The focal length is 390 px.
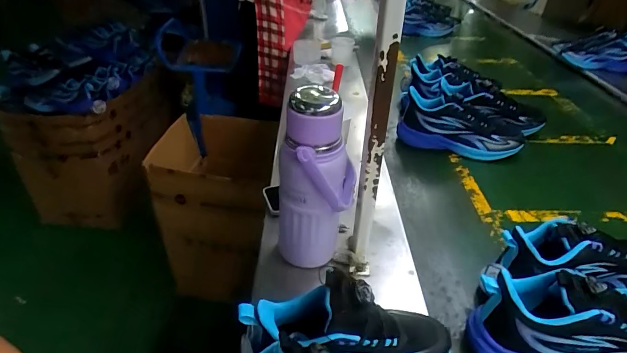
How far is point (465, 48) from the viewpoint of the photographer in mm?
2070

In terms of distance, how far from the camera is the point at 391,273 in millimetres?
587

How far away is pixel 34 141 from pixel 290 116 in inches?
57.29

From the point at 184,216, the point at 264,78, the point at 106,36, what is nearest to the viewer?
the point at 184,216

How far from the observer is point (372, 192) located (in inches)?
19.98

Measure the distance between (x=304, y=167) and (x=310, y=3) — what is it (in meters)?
1.247

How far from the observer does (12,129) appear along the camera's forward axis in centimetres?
147.0

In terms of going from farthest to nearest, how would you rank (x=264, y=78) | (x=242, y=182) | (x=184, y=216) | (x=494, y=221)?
(x=264, y=78), (x=184, y=216), (x=242, y=182), (x=494, y=221)

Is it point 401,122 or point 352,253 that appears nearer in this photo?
point 352,253

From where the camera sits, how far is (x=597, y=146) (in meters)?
1.005

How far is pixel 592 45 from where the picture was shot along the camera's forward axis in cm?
143.1

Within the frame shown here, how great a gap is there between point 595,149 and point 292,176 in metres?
0.925

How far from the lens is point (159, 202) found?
118.6cm

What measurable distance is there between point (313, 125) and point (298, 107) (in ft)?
0.089

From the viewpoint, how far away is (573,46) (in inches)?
57.90

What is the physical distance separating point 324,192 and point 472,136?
0.549m

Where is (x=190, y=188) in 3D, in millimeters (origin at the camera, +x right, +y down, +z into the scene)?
(-355, 34, 1120)

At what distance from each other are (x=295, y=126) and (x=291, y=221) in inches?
5.73

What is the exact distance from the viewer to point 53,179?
5.164 ft

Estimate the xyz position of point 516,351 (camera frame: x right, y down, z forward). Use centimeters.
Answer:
(23.8, 20.6, 45.6)

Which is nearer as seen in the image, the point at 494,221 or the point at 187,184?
the point at 494,221

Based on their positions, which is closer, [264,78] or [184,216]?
[184,216]

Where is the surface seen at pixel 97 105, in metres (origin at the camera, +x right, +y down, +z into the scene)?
(-0.787, -0.258, 1.417)
